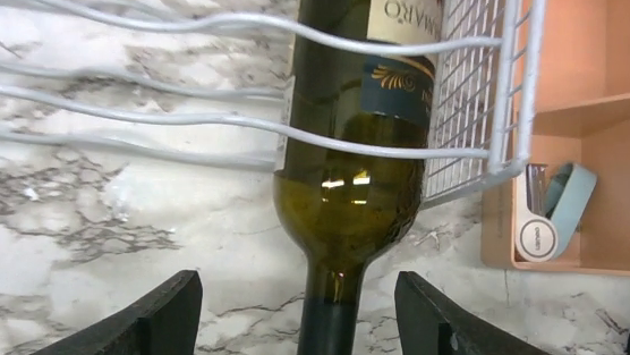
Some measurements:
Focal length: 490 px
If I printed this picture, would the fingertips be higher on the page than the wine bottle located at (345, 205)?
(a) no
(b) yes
a
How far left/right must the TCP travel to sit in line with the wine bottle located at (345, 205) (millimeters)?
Right: 18mm
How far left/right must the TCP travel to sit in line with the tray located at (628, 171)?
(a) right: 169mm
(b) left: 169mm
a
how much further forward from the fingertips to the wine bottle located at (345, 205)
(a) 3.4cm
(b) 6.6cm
b
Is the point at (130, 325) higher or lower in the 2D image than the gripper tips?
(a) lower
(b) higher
a
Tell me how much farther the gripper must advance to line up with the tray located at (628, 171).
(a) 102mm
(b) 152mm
a
